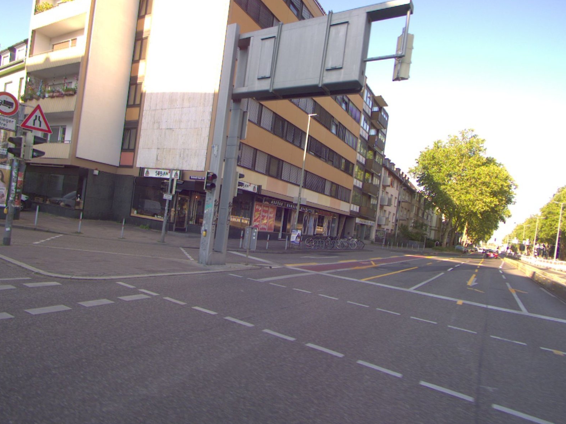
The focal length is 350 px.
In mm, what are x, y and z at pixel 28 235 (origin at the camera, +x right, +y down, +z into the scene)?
(-9846, 875, 13162)

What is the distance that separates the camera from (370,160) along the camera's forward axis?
142 feet

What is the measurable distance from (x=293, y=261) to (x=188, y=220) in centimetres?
825

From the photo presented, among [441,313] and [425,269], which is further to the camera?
[425,269]

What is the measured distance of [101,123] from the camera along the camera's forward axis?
69.9 feet

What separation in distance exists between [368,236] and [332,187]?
18.0 m

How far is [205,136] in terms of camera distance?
19.2 meters

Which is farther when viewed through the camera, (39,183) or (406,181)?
(406,181)

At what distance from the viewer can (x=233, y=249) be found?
1799 centimetres

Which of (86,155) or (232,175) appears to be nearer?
(232,175)

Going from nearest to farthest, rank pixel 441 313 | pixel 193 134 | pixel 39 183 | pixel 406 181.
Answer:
pixel 441 313 → pixel 193 134 → pixel 39 183 → pixel 406 181

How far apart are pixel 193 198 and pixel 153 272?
1381 cm

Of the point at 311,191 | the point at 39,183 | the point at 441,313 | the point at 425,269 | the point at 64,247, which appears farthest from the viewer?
the point at 311,191

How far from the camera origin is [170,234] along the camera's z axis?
65.3ft

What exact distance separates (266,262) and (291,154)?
13.8 metres

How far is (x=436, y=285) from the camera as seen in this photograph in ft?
44.9

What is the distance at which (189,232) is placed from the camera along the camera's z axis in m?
21.4

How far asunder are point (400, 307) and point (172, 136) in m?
16.5

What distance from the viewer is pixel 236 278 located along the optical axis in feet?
30.7

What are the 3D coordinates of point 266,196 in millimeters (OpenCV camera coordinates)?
(-1127, -1041, 24345)

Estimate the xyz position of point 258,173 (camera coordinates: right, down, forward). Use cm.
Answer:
(-162, -246, 2335)

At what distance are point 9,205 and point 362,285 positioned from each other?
53.7 feet

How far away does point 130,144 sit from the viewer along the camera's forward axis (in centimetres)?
2322
